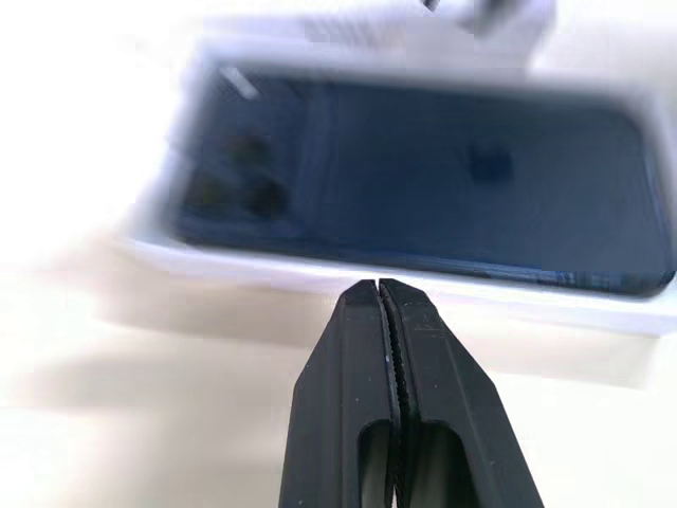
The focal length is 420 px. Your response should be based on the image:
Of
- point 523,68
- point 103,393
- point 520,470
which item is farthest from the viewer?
point 523,68

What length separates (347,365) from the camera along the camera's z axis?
0.065 m

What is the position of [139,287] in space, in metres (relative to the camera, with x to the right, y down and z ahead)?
(-0.066, 0.011, 0.137)

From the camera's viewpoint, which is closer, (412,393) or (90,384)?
(412,393)

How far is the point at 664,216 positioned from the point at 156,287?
173mm

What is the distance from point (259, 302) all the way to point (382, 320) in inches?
2.54

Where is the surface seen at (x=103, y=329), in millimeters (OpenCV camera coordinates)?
(-76, 24, 133)

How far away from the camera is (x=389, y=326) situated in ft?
0.249

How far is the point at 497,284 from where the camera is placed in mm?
129

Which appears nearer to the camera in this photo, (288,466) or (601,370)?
(288,466)

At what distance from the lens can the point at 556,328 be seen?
0.130 meters

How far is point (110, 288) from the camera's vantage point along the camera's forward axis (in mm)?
138

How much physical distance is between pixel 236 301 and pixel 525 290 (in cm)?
9.1

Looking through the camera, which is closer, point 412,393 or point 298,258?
point 412,393

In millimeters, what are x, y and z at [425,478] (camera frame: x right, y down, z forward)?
(13, 33, 61)

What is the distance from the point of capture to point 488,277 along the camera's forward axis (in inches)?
5.10

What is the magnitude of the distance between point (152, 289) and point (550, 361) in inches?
5.05

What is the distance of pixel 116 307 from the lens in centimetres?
13.5

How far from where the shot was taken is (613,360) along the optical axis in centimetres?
12.9

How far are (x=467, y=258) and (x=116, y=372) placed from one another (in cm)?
11.4

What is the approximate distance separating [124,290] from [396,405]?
0.110 meters

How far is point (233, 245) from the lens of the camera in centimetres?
13.8

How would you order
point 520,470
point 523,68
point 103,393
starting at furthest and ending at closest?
1. point 523,68
2. point 103,393
3. point 520,470
